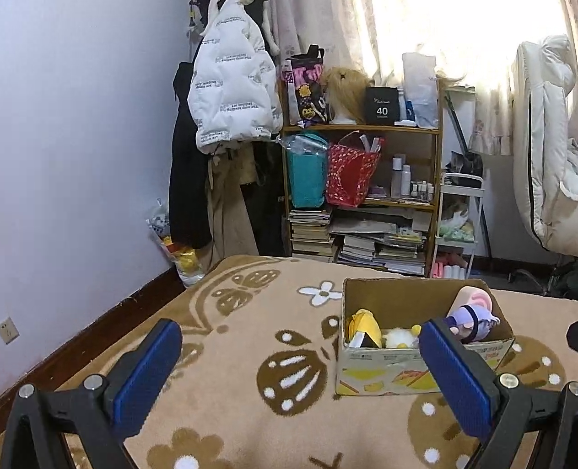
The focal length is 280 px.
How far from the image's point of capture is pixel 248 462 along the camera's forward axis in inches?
10.24

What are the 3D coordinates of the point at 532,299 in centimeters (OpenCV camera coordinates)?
(57.8, 15.3, 47.2)

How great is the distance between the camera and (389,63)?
1037 mm

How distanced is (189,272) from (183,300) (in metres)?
0.767

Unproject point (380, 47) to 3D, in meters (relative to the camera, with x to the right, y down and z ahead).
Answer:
(0.401, -0.847, 1.019)

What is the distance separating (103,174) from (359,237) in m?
1.200

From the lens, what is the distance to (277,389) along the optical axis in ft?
1.206

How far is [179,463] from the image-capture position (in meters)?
0.248

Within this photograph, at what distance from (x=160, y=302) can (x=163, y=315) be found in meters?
0.903

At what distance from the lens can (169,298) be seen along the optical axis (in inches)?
55.03

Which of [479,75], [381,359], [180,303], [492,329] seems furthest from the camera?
[479,75]

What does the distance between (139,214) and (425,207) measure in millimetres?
1296

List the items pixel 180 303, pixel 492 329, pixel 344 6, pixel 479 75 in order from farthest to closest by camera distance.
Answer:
pixel 344 6 → pixel 479 75 → pixel 180 303 → pixel 492 329

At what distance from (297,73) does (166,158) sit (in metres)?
0.758

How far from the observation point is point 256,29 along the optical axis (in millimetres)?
983

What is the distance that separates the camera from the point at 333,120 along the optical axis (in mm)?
1184

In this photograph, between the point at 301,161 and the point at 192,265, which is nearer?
the point at 301,161

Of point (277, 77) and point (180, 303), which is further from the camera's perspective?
point (277, 77)

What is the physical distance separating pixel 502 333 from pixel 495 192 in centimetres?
119.7

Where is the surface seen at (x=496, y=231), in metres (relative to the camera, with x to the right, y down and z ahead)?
(1.106, -0.024, 1.216)

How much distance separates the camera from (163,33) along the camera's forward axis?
1099 mm

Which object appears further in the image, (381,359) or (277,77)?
(277,77)

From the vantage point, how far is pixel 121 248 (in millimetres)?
1144
